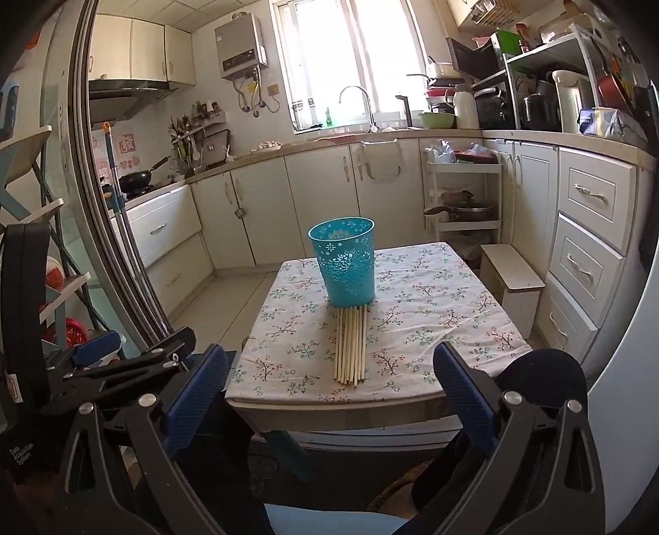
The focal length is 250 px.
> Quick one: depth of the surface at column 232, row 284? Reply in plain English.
Estimated at 1.64m.
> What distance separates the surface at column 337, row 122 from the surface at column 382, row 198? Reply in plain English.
The distance is about 0.81m.
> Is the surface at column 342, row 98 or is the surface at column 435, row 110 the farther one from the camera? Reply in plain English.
The more distant is the surface at column 342, row 98.
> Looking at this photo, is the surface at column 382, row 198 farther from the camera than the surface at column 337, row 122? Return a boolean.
false
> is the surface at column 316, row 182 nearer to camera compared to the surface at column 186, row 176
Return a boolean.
true
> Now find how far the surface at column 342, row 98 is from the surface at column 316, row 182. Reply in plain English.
Straight line: 0.83m.
